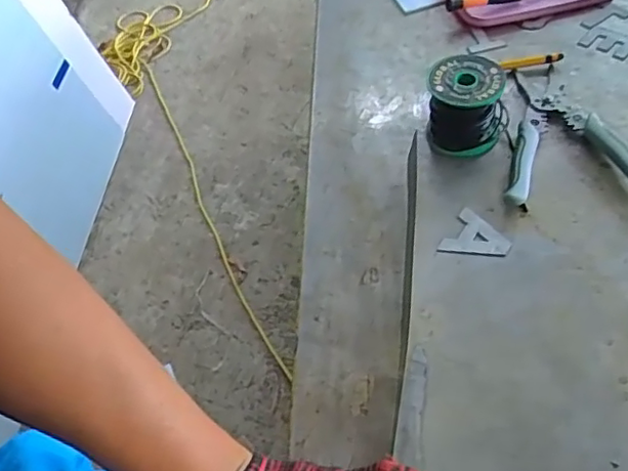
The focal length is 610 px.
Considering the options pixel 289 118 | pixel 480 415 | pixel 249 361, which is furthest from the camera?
pixel 289 118

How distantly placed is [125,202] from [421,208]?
128.7 centimetres

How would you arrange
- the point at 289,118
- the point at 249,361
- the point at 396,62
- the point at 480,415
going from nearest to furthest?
the point at 480,415, the point at 396,62, the point at 249,361, the point at 289,118

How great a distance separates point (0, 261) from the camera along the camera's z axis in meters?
0.315

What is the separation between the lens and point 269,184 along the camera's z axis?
1644mm

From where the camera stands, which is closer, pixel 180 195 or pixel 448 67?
pixel 448 67

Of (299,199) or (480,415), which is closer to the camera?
(480,415)

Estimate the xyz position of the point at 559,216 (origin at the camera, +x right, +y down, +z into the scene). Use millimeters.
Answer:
(217, -17, 524)

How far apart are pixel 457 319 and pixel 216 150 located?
1.380 m

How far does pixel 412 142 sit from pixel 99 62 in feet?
4.658

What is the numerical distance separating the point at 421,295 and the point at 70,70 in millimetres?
1423

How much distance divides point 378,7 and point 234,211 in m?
0.934

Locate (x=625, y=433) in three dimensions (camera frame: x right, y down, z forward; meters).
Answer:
(0.212, 0.135, 0.403)

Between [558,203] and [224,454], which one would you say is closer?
[224,454]

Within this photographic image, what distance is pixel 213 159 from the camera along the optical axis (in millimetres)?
1747

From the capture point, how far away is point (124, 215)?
1666 mm

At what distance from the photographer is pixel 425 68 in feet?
2.180

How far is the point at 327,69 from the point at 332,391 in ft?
1.267

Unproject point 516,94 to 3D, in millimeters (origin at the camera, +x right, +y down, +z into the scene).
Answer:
(211, -147, 622)

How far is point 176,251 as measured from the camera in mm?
1568

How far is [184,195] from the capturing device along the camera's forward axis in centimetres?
168.4

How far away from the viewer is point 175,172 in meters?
1.753

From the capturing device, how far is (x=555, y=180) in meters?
0.551
